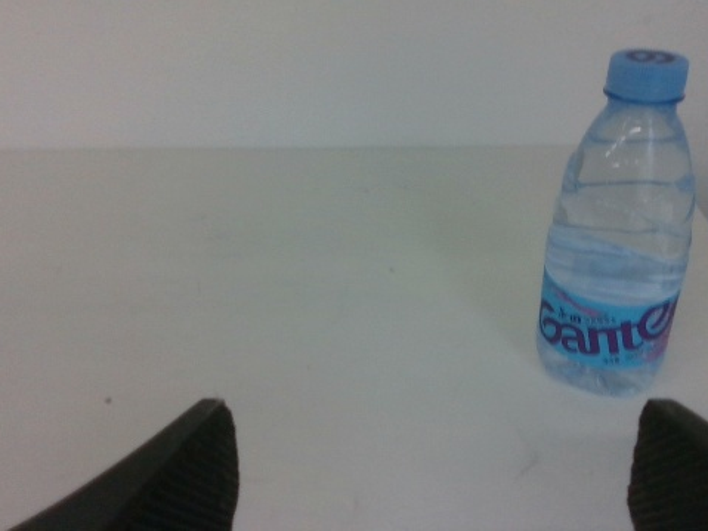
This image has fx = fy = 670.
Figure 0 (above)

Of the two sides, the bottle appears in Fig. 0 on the right.
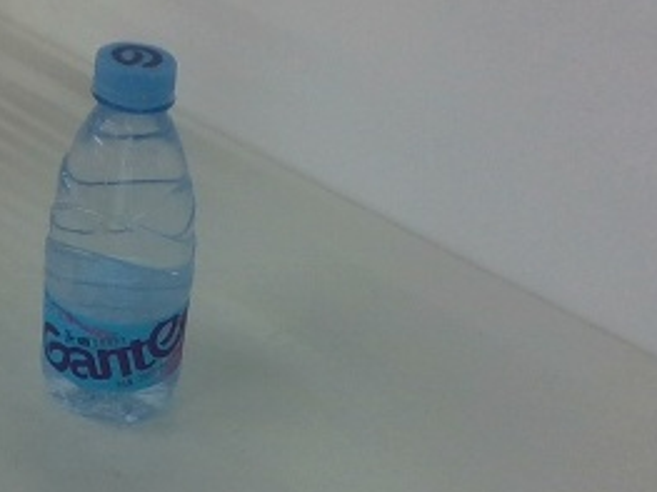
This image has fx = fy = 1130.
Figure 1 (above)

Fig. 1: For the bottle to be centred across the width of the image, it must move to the right.
